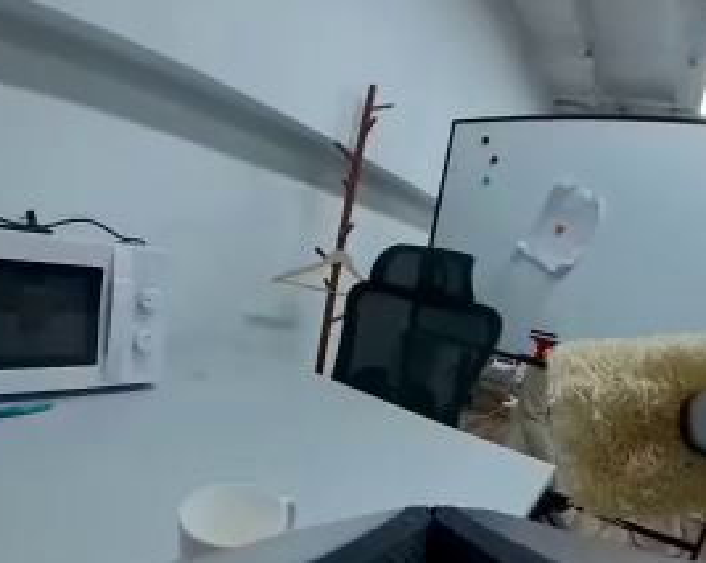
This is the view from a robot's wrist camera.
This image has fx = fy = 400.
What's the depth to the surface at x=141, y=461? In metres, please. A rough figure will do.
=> 0.5 meters.
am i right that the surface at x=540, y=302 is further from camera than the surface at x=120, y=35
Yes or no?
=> Yes.
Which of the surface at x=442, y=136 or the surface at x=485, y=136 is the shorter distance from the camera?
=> The surface at x=485, y=136.
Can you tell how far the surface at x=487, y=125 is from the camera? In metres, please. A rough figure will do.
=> 1.4 meters.
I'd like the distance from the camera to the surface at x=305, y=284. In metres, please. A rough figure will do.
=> 1.5 meters.
